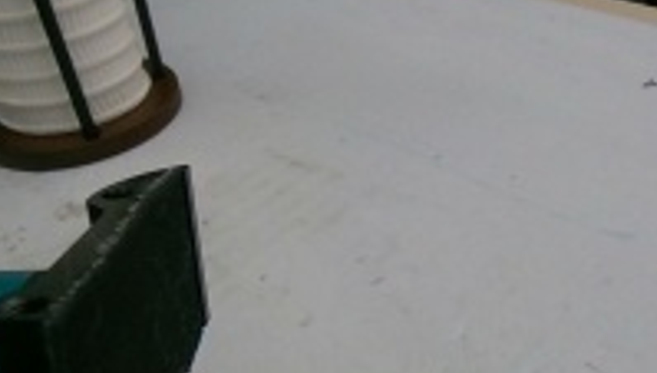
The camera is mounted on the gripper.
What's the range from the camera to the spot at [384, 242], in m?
0.288 meters.
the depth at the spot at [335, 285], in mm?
270 millimeters.
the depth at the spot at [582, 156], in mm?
323 millimeters.
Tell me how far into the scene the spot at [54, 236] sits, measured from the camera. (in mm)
318 millimeters.
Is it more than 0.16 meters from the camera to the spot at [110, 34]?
Yes.
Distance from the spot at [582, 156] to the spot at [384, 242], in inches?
4.2 inches.
